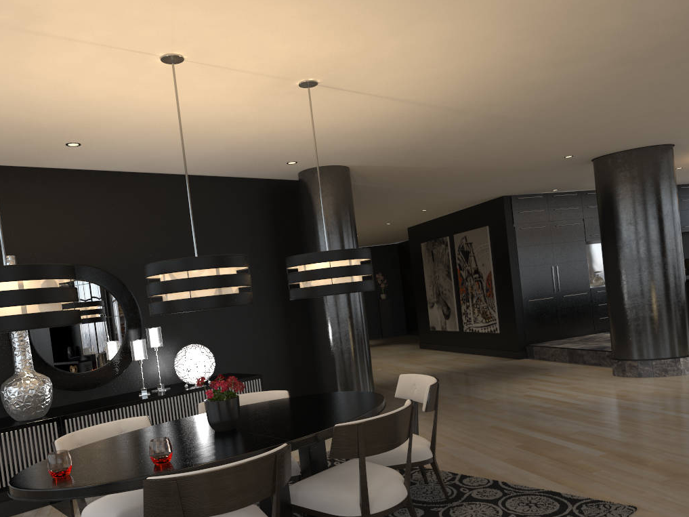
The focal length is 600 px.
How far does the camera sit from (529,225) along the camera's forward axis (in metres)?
10.1

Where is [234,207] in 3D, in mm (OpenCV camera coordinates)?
(-1120, -519, 6183)

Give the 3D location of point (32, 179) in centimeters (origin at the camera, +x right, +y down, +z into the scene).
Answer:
(-254, -64, 495)

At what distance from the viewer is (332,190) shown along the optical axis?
6203 mm

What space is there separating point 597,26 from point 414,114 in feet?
5.15

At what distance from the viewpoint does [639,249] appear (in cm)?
718

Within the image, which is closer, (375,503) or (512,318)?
(375,503)

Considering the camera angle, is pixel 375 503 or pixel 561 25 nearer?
pixel 375 503

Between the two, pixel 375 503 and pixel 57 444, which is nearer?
pixel 375 503

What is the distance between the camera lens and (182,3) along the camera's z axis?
269 centimetres

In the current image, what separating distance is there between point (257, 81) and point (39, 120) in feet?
4.78

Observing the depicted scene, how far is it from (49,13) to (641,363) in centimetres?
700

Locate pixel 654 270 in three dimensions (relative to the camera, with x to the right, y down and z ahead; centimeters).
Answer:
(368, 14, 712)

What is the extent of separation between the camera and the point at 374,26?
3.14 m

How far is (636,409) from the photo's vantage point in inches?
221

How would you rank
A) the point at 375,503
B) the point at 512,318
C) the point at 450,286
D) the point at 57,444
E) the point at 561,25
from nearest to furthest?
the point at 375,503 → the point at 57,444 → the point at 561,25 → the point at 512,318 → the point at 450,286

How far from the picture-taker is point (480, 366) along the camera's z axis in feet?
31.3

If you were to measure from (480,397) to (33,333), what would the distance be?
15.9ft

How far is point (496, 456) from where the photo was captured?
462 centimetres

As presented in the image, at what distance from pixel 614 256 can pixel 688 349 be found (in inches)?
55.2

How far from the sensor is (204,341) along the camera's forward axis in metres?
5.76

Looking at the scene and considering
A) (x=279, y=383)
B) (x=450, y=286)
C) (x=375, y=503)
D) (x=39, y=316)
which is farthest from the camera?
(x=450, y=286)

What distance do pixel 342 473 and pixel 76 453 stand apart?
1374 millimetres
